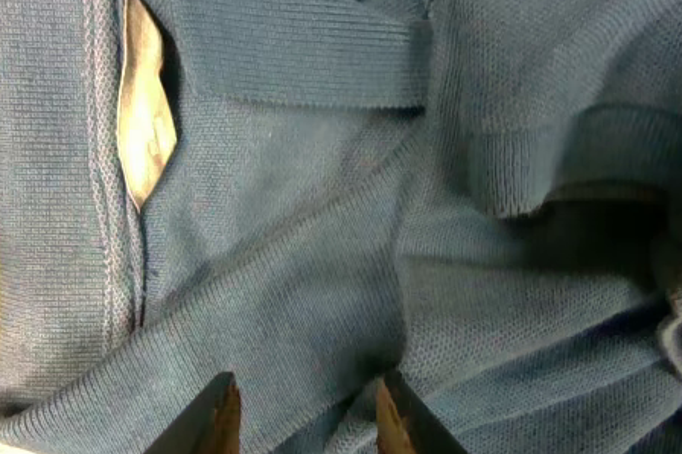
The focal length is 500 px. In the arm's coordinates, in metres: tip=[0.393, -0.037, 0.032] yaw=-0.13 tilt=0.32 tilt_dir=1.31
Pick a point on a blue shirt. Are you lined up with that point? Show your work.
Blue shirt: at (280, 252)
Where the gripper would land: (304, 334)
Gap right in the image ≈ -0.007 m
Gap up in the image ≈ 0.021 m
Image right, in the arm's axes = (cos(yaw), sin(yaw)) = (cos(-0.13), sin(-0.13)) = (0.992, -0.130)
Image up, in the arm's axes = (-sin(yaw), cos(yaw)) = (0.130, 0.992)
Move = gap right * image right + gap up * image up = -0.007 * (0.992, -0.130) + 0.021 * (0.130, 0.992) = (-0.004, 0.022) m
Goal = tip + move = (0.393, -0.037) + (-0.004, 0.022) = (0.389, -0.015) m
Length of the move = sqrt((-0.004)^2 + 0.022^2) = 0.022 m
Lined up (within 0.02 m)? 0.022 >= 0.02, so no
